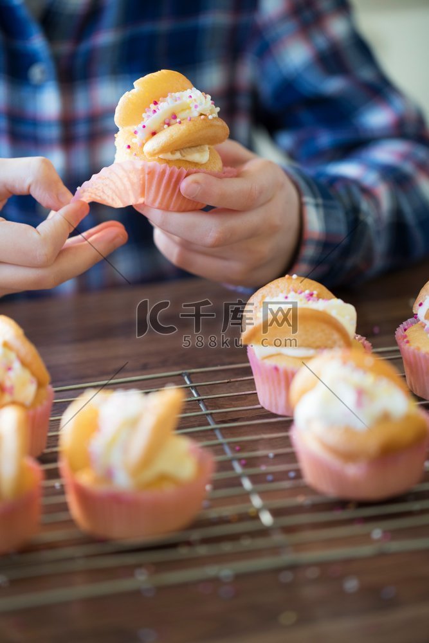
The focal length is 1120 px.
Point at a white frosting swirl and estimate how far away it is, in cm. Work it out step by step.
Position in the image: (350, 399)
Edge pixels: (296, 404), (406, 395)
Size in pixels = √((406 − 296)² + (404 − 395)²) = 110 px
True size ≈ 4.7 cm
Distance = focal length × true size ÷ size in pixels = 1120 × 4.7 ÷ 110 = 47.9 cm
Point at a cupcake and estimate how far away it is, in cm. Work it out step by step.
Position in the image: (160, 145)
Edge pixels: (116, 207), (199, 90)
Size in pixels = √((199 − 116)² + (207 − 90)²) = 143 px
True size ≈ 7.4 cm
Distance = focal length × true size ÷ size in pixels = 1120 × 7.4 ÷ 143 = 58.0 cm
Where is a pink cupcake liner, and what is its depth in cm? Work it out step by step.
Position in the image: (143, 186)
Edge pixels: (77, 188), (235, 175)
Size in pixels = √((235 − 77)² + (188 − 175)²) = 159 px
True size ≈ 8.2 cm
Distance = focal length × true size ÷ size in pixels = 1120 × 8.2 ÷ 159 = 57.8 cm
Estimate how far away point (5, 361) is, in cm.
51.9
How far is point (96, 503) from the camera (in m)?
0.463
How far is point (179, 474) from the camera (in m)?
0.469
